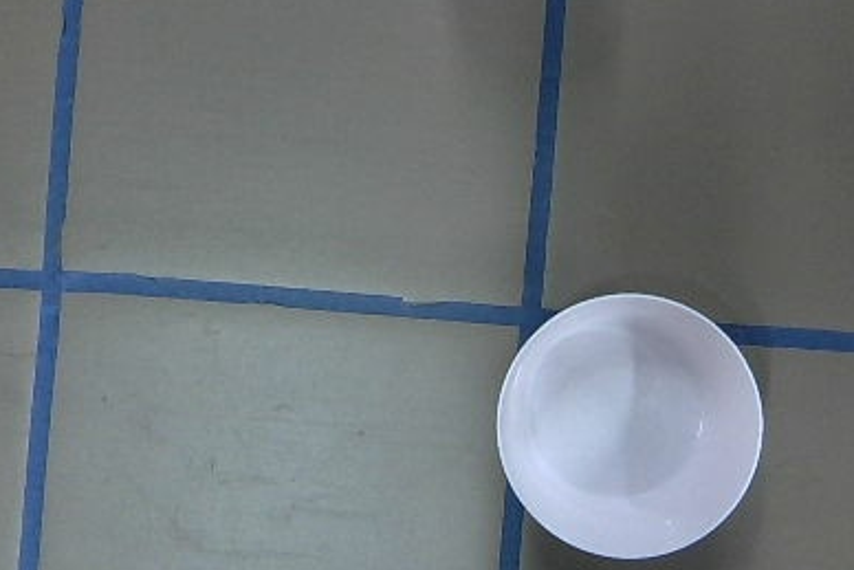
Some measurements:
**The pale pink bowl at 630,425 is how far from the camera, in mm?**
Estimated at 497 mm.

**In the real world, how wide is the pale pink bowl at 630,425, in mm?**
I'd estimate 119 mm.

